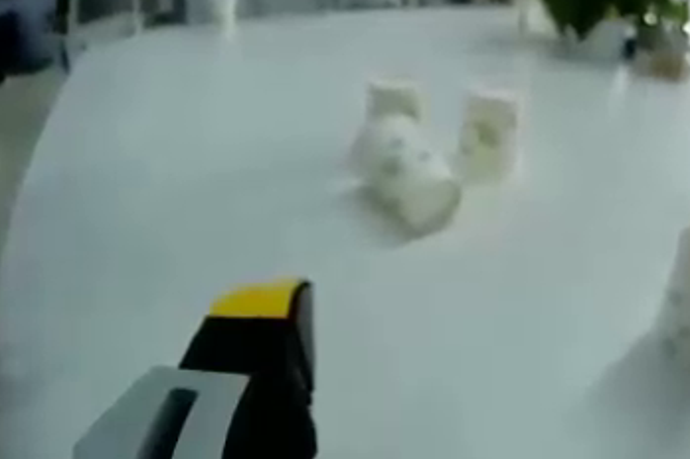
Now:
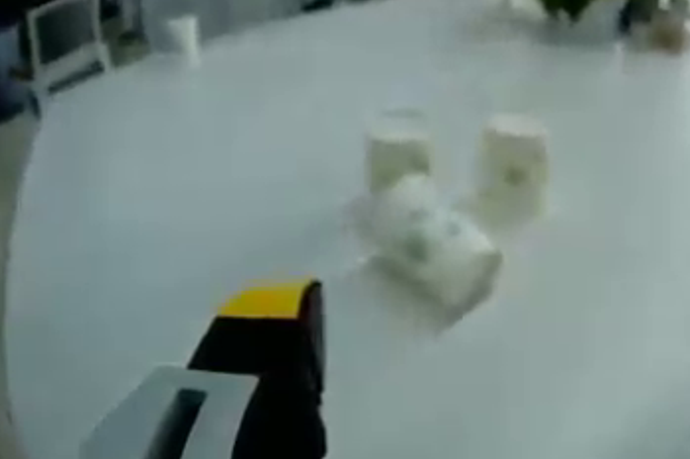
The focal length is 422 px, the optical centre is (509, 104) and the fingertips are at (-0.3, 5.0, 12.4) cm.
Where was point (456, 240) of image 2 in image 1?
[424, 164]
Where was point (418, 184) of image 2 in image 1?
[403, 122]
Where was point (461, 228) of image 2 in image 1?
[431, 156]
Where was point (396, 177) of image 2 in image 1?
[386, 113]
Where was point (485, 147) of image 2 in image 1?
[467, 110]
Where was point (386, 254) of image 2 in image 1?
[368, 182]
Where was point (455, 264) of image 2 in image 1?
[420, 184]
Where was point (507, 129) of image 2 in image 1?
[487, 94]
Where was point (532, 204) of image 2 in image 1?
[507, 166]
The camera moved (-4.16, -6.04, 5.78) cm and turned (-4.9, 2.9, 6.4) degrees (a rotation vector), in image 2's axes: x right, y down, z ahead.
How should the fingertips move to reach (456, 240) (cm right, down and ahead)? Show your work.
Same point in image 1: (424, 164)
Lens distortion: small
Corrected for the turn = (424, 164) rotated by (4.9, -2.9, -6.4) degrees = (408, 138)
Shift in y = 138 - 240 = -102 px
Pixels from centre = 138 - 104 = 34 px
Depth = (focal length · move down - pixels from centre · move ahead) / shift = (422 · (-6.04) - 34 · 5.78) / (-102) = (-2548.88 - 196.52) / (-102) = -2745.4 / (-102) = 26.9 cm
Right of the camera ≈ -3.5 cm
Down from the camera ≈ 9.0 cm
From the fingertips = (right, down, depth) - fingertips = (-3.5, 9.0, 26.9) - (-0.3, 5.0, 12.4) = (-3.2, 4.0, 14.5) cm
Between the fingers? no
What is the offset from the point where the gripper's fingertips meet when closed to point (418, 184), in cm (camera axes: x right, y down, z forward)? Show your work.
Same point in image 1: (403, 122)
Lens distortion: small
Corrected for the turn = (403, 122) rotated by (4.9, -2.9, -6.4) degrees = (381, 99)
Shift in y = 99 - 184 = -85 px
Pixels from centre = 99 - 104 = -5 px
Depth = (focal length · move down - pixels from centre · move ahead) / shift = (422 · (-6.04) - (-5) · 5.78) / (-85) = (-2548.88 - (-28.9)) / (-85) = -2519.98 / (-85) = 29.6 cm
Right of the camera ≈ -6.6 cm
Down from the camera ≈ 5.8 cm
From the fingertips = (right, down, depth) - fingertips = (-6.6, 5.8, 29.6) - (-0.3, 5.0, 12.4) = (-6.3, 0.8, 17.2) cm
Between the fingers? no
